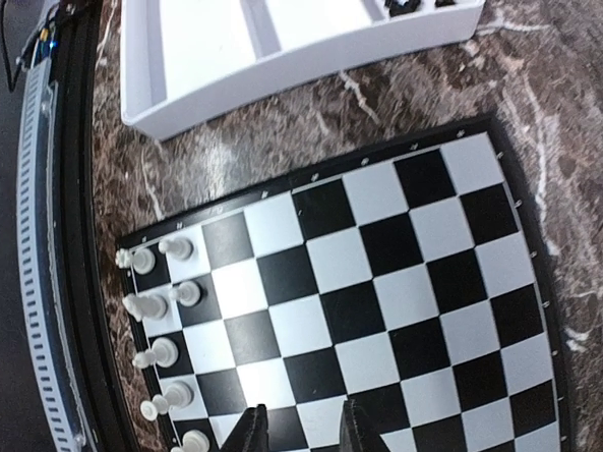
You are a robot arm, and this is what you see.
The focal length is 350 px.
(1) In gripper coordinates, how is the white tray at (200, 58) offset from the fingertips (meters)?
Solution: Move 0.085 meters left, 0.117 meters up and 0.230 meters forward.
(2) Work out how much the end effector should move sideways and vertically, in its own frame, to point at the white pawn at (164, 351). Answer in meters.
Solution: Aligning the claw with the white pawn at (164, 351) in the end effector's frame takes 0.092 meters left and 0.066 meters down.
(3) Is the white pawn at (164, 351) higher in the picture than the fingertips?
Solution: Yes.
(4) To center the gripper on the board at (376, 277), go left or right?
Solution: Looks like right.
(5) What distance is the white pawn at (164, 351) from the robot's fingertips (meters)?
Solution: The white pawn at (164, 351) is 0.149 meters away.
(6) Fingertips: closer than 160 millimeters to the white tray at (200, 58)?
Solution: no
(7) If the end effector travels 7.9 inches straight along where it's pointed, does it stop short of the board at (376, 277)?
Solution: no
